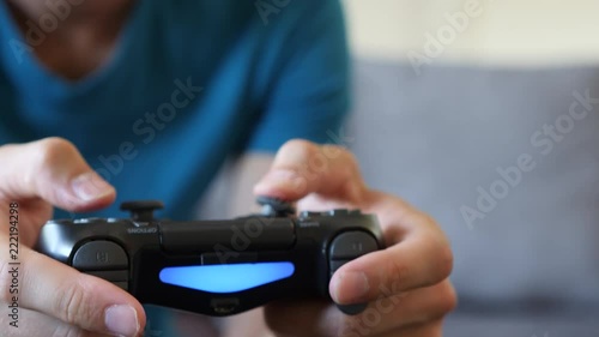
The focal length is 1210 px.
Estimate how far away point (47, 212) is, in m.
0.645
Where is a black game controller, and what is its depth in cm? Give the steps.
Position in the image: (216, 256)
Edges: (38, 251), (381, 246)
Apparent size = √((381 − 38)² + (251 − 246)²) = 343 px
Actual size ≈ 15.7 cm
Depth = focal length × actual size ÷ apparent size = 1210 × 15.7 ÷ 343 = 55.4 cm
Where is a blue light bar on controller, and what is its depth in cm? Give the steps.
Position in the image: (227, 276)
Edges: (161, 280), (294, 271)
Apparent size = √((294 − 161)² + (280 − 271)²) = 133 px
Actual size ≈ 6.2 cm
Depth = focal length × actual size ÷ apparent size = 1210 × 6.2 ÷ 133 = 56.4 cm
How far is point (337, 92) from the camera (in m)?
0.829
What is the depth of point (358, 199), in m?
0.663
